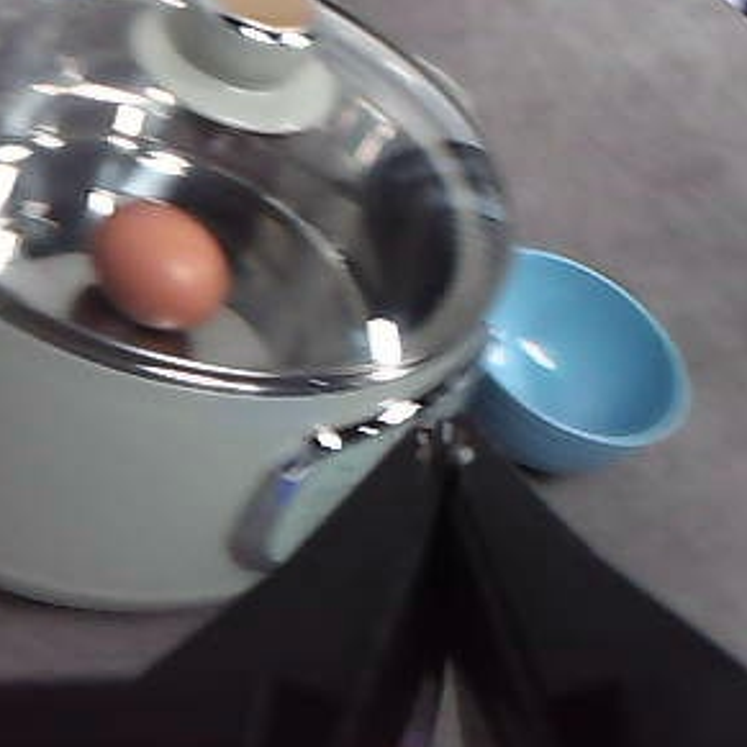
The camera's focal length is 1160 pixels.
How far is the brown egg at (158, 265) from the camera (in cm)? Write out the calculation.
True size ~ 5.1 cm
Edge pixels: (111, 218), (209, 316)
Apparent size = sqrt((209 - 111)**2 + (316 - 218)**2) = 139 px
Distance = focal length * true size / apparent size = 1160 * 5.1 / 139 = 42.6 cm
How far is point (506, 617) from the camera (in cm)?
8.7
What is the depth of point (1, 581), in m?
0.372
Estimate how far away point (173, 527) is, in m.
0.358
